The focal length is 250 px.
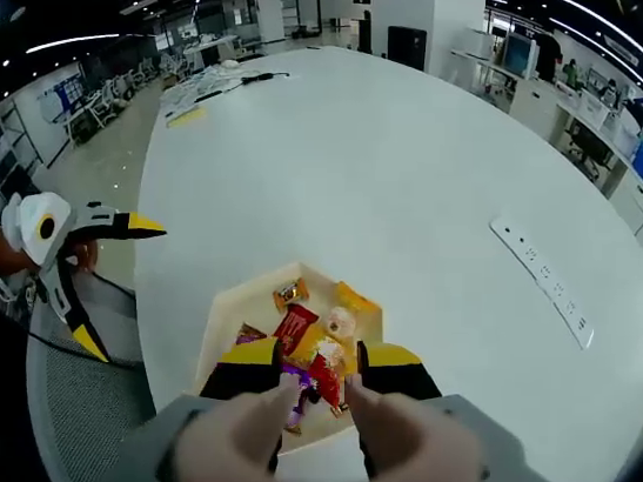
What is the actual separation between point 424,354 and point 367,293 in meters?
0.106

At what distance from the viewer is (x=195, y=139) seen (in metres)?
0.584

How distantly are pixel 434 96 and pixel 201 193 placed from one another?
786mm

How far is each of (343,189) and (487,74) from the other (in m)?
3.346

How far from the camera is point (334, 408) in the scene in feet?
0.701

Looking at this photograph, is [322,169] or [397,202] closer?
[397,202]

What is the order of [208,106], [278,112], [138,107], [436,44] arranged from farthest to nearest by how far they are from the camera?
1. [138,107]
2. [436,44]
3. [208,106]
4. [278,112]

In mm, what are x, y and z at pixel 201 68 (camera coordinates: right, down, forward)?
(-2375, -3361, 3585)

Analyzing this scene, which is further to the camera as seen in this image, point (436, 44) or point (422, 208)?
point (436, 44)

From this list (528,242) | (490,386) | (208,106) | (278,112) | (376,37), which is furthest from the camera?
(376,37)

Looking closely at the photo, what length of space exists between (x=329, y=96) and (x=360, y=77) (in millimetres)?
267

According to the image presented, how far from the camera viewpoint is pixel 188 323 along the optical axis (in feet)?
0.941

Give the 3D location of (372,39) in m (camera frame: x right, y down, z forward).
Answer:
(0.646, -2.568, 2.346)

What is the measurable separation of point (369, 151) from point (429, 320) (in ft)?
1.165

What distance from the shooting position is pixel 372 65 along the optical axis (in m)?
0.947

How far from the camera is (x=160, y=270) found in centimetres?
33.8

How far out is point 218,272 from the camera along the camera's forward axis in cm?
33.4

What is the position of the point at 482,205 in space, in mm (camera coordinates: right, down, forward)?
(294, -63, 381)

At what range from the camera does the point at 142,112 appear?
10.704 feet

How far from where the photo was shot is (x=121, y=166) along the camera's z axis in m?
2.179

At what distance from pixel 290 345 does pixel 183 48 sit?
658.7 centimetres

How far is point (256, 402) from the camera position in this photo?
6.2 centimetres

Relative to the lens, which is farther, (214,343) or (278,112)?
(278,112)
